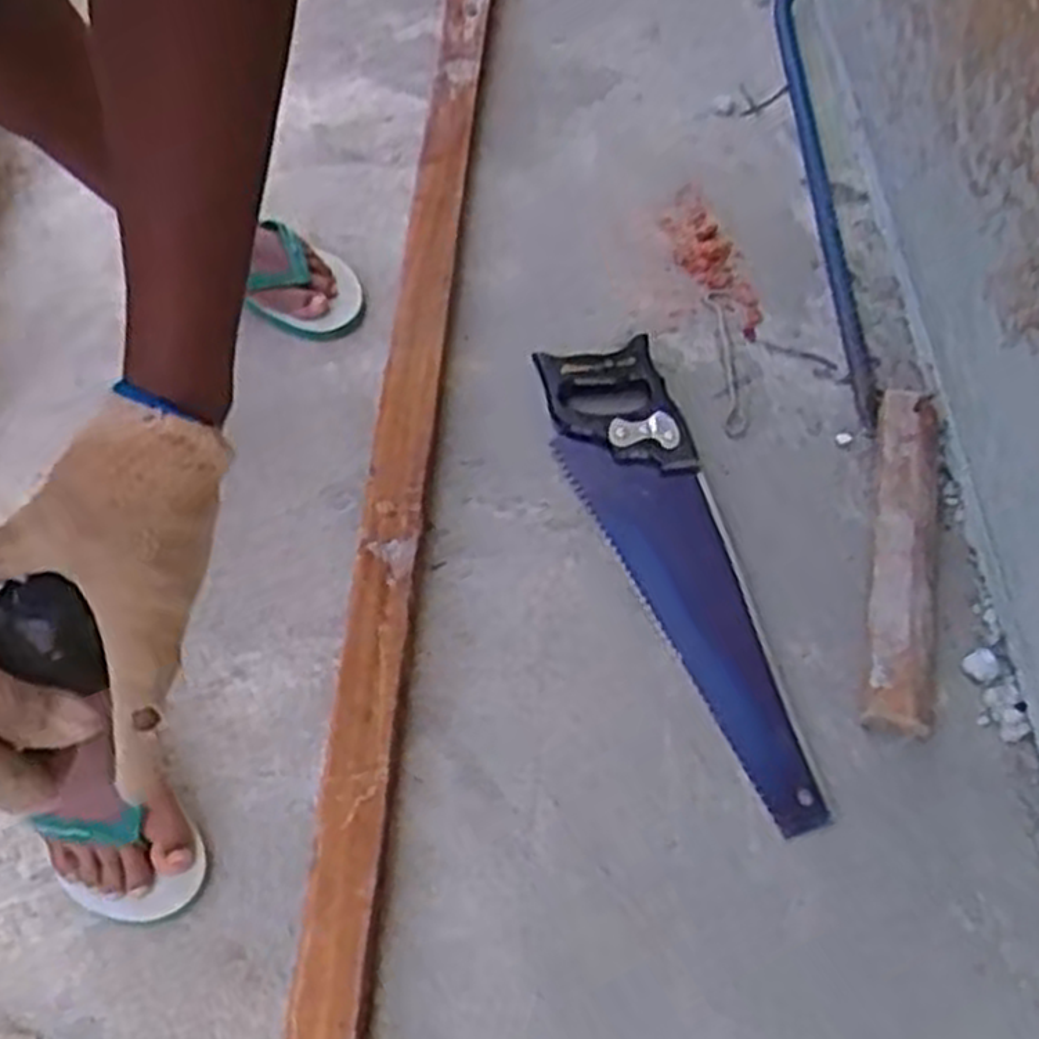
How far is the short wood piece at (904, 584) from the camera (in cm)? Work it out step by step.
Edge pixels: (907, 390), (898, 734)
True size ≈ 30.7 cm
Apparent size = √((907 - 898)² + (734 - 390)²) = 344 px
Focal length ≈ 1090 px
Distance from the camera = focal length × true size / apparent size = 1090 × 30.7 / 344 = 97.3 cm
